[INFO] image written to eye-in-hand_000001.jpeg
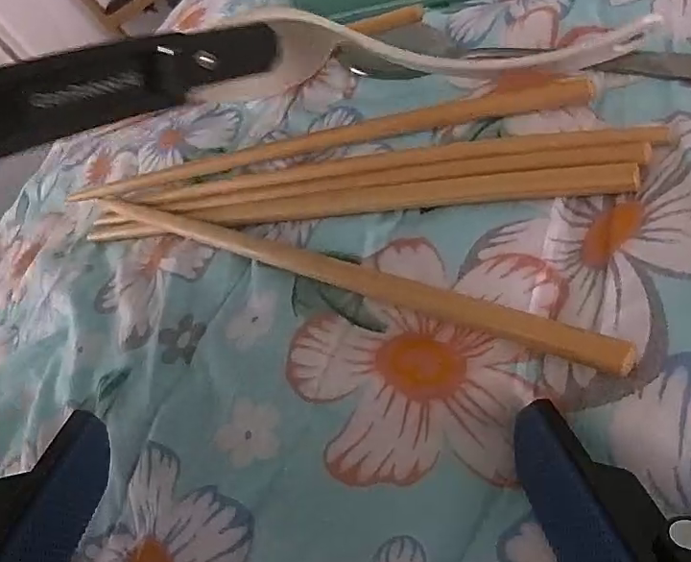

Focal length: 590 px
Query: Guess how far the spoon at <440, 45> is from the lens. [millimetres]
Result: 200 mm
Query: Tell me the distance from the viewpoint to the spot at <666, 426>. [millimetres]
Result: 91 mm
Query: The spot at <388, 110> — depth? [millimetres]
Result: 191 mm
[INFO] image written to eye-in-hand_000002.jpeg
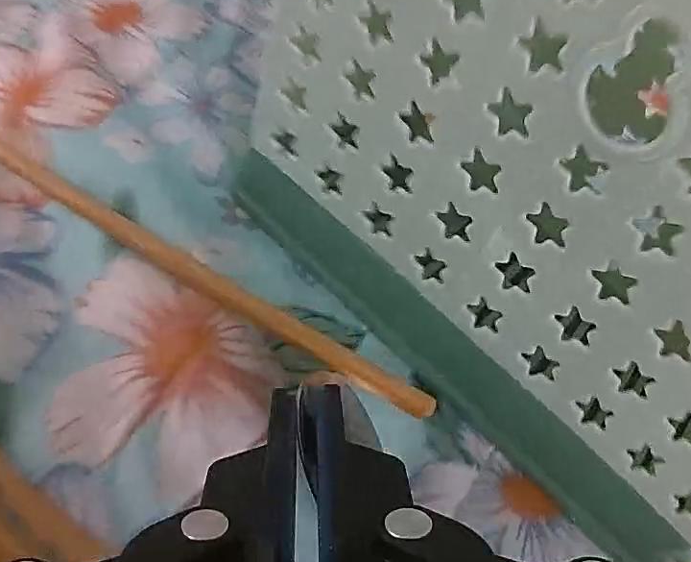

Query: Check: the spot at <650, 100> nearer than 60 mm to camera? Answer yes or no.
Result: no
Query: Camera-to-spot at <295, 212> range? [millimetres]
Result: 166 mm
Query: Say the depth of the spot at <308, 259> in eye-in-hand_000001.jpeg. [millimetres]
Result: 161 mm
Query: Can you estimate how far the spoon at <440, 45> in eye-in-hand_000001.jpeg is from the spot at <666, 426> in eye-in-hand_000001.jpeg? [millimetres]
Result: 156 mm
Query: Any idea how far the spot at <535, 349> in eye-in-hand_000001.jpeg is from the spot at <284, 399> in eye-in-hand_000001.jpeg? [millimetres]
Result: 61 mm
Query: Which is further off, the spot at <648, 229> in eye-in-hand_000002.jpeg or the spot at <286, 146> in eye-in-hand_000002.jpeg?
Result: the spot at <286, 146> in eye-in-hand_000002.jpeg
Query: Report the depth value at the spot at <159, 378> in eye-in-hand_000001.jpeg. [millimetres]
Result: 171 mm
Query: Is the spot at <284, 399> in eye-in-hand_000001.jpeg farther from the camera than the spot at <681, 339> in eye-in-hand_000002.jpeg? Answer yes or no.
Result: yes
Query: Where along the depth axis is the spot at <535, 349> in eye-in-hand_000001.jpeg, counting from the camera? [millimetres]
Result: 115 mm
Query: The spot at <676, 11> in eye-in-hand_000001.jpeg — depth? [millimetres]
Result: 145 mm
